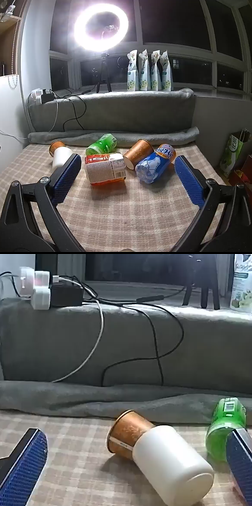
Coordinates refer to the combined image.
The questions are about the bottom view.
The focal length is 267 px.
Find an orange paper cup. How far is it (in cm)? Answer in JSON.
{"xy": [127, 432], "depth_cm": 35.9}
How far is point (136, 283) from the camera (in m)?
1.260
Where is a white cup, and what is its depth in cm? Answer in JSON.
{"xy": [173, 467], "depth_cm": 28.6}
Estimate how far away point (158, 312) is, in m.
0.488
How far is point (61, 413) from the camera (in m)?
0.485
